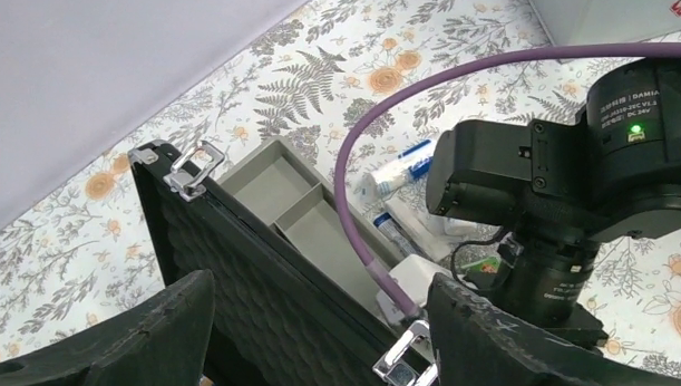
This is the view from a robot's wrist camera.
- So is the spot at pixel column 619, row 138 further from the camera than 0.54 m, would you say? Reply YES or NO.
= NO
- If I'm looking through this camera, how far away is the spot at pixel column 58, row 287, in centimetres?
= 55.0
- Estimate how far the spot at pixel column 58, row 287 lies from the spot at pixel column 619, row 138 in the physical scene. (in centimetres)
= 58.2
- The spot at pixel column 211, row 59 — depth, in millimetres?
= 660
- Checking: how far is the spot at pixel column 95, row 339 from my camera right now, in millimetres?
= 87
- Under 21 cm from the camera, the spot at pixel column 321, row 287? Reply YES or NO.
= NO
